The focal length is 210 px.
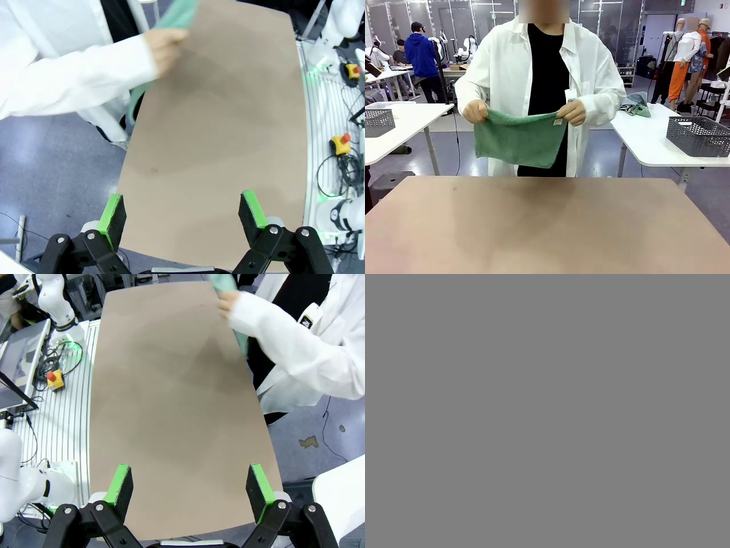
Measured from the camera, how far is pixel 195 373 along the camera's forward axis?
749 mm

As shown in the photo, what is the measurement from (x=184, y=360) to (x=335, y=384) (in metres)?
0.536

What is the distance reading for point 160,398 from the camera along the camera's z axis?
27.78 inches

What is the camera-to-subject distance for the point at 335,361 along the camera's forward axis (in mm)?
384

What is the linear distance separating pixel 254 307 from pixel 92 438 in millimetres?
619

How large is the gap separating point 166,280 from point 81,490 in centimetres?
283.1

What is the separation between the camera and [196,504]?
568mm

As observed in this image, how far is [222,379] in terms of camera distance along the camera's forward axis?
741 millimetres

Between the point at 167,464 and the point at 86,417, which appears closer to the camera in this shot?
the point at 167,464

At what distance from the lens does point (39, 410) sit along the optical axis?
83.6 cm

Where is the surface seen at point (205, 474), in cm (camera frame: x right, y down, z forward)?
(6.4, 17.4, 60.6)

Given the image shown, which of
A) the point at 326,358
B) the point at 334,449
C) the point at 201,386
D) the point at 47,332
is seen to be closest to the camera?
the point at 326,358

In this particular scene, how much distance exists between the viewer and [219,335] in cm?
82.9

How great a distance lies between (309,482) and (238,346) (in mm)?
906

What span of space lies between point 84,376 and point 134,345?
1.011 ft

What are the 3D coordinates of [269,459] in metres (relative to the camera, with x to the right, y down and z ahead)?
(0.278, 0.141, 0.624)

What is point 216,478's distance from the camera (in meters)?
0.601

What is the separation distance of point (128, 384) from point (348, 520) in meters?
0.989

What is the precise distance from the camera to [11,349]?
0.932 meters

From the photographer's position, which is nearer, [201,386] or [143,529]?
[143,529]

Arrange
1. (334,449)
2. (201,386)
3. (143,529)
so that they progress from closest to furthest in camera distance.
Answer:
1. (143,529)
2. (201,386)
3. (334,449)

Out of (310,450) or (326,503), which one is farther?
(310,450)

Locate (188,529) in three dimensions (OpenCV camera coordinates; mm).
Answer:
(12, 328, 537)
